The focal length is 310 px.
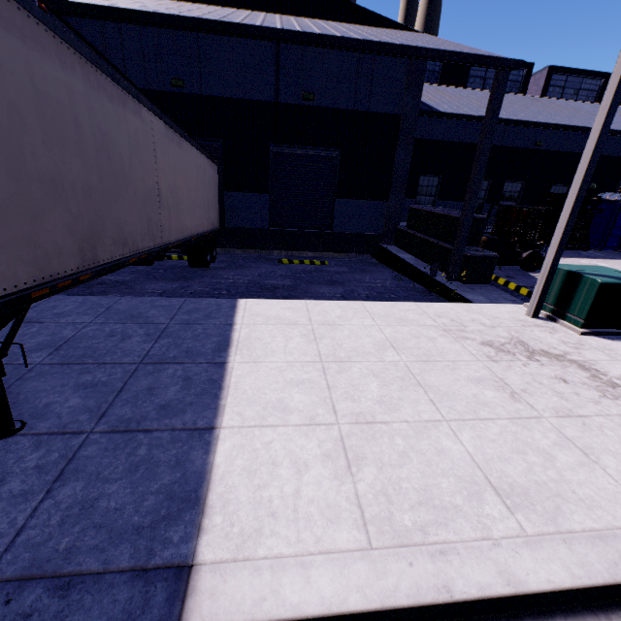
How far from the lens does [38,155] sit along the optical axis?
10.1 ft

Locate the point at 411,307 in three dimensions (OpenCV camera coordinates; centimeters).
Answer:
(223, -7, 683)

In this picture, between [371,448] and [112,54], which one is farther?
[112,54]

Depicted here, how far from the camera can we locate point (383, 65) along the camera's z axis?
1242cm

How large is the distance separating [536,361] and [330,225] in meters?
11.4

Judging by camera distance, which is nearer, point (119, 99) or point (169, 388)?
point (169, 388)

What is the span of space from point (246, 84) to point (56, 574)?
14.7 m

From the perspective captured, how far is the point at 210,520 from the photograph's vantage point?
2.36 meters

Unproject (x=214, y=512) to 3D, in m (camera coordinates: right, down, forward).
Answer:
(-0.74, 1.57, 2.41)

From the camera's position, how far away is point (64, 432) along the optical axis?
3043mm

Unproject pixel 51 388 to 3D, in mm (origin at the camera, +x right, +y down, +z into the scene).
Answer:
(-3014, 910, 3619)

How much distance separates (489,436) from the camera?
3361 millimetres

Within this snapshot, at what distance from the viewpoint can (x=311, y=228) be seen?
14.8 metres

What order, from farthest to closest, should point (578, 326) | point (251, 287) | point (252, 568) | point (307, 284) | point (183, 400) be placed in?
point (307, 284) > point (251, 287) > point (578, 326) > point (183, 400) > point (252, 568)

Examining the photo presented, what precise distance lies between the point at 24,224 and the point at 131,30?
13.0 metres

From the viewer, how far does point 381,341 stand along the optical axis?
5.25m

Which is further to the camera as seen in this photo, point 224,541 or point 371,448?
point 371,448

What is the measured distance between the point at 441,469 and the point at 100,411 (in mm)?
3527

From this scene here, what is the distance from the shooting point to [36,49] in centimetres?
303

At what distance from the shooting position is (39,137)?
121 inches

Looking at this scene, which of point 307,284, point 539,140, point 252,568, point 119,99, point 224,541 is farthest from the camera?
point 539,140

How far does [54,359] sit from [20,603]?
308cm

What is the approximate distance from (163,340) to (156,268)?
24.4 feet
